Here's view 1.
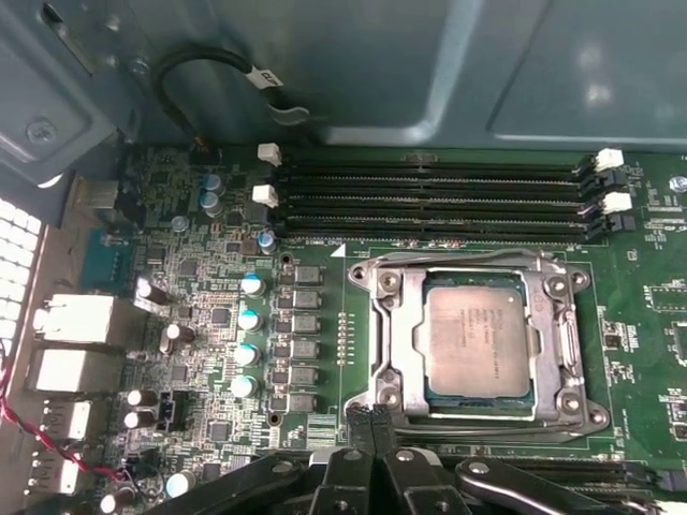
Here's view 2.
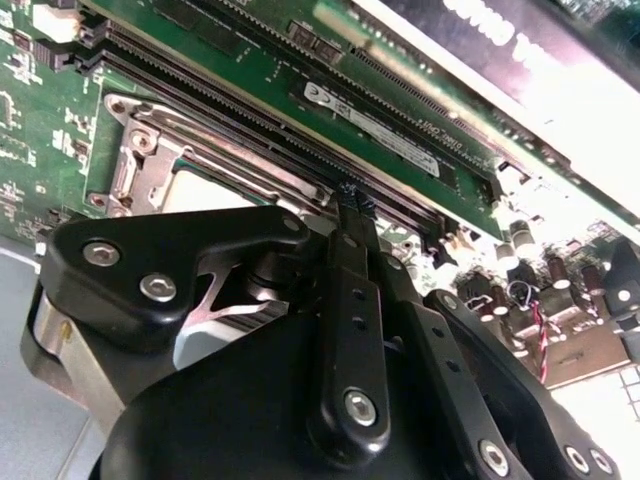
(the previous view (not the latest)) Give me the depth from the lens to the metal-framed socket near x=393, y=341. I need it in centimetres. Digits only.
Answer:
17.0
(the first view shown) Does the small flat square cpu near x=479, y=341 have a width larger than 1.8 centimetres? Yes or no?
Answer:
Yes
